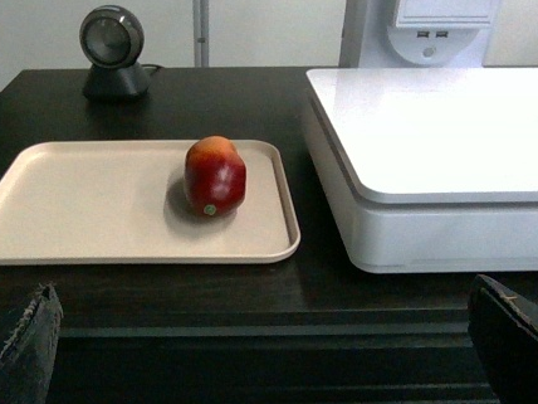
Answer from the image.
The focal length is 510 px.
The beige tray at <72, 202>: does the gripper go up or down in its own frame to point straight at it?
In the tool frame, the vertical direction toward the beige tray at <72, 202> is down.

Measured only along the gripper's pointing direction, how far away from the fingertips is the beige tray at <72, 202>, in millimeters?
In the gripper's forward direction, the gap from the tips to the beige tray at <72, 202> measures 362 millimeters.

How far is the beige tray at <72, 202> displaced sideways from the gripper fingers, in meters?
The lateral offset of the beige tray at <72, 202> from the gripper fingertips is 0.156 meters to the left.

